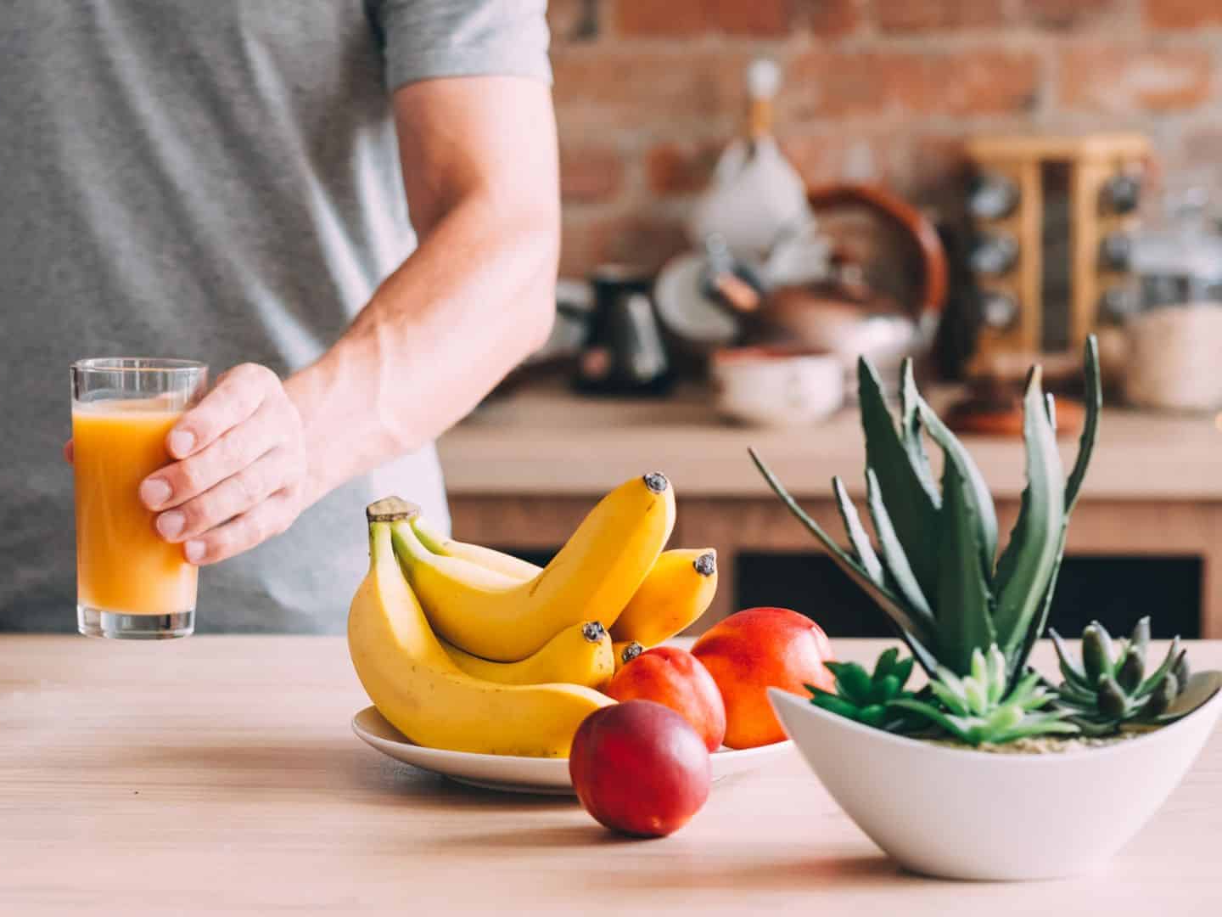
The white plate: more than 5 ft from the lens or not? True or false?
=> False.
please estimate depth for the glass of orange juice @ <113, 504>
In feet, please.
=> 4.4 ft.
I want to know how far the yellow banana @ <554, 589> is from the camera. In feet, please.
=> 4.2 ft.
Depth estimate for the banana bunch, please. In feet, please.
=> 4.3 ft.
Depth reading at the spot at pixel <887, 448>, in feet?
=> 3.7 ft.
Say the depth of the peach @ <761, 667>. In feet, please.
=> 4.1 ft.
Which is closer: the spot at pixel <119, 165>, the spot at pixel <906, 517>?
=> The spot at pixel <906, 517>.
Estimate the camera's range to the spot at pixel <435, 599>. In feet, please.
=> 4.3 ft.
